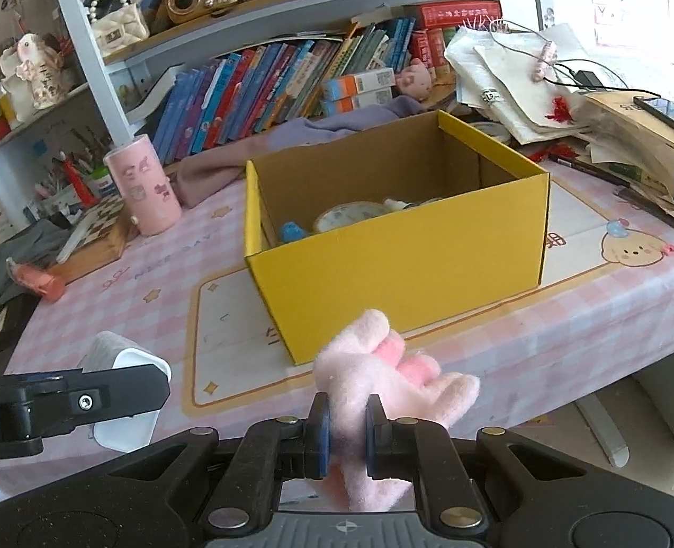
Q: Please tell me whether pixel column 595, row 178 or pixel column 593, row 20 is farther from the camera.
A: pixel column 593, row 20
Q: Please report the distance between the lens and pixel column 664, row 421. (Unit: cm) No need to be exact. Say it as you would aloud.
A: seventy-six centimetres
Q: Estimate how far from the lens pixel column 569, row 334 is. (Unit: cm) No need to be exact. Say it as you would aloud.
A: thirty-one centimetres
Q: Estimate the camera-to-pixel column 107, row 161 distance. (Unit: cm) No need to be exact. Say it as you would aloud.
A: fifty-four centimetres
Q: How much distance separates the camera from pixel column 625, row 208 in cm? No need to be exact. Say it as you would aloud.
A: forty centimetres
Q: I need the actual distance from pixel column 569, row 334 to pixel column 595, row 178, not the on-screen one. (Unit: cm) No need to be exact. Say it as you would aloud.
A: thirty centimetres
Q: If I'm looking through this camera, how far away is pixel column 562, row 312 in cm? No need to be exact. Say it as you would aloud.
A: thirty-one centimetres
